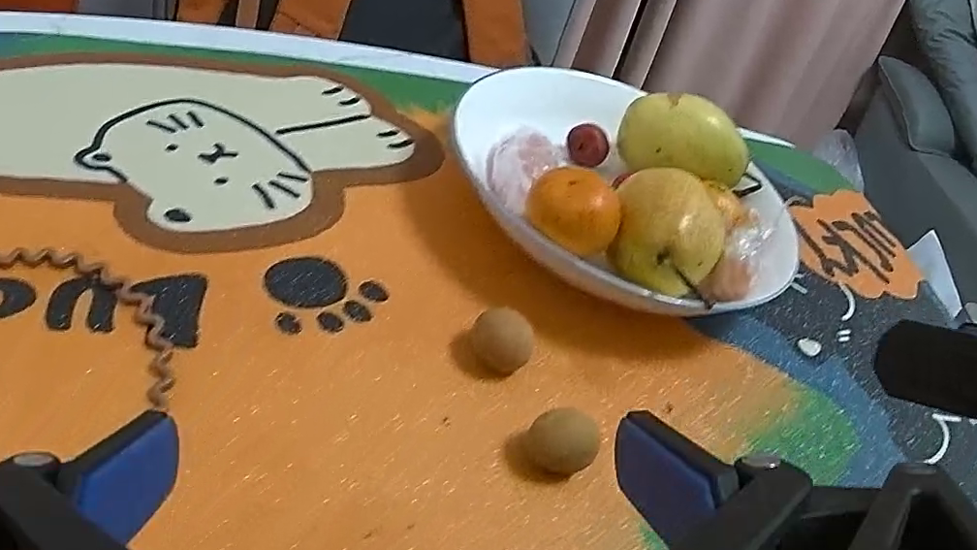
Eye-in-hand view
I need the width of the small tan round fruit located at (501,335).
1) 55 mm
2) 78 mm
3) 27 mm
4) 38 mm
3
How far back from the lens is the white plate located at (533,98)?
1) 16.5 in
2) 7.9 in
1
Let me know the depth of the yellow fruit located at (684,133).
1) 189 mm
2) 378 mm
2
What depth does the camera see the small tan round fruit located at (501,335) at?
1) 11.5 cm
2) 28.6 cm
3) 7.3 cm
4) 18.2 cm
2
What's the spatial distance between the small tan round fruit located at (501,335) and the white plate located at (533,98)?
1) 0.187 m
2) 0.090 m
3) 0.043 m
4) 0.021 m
1
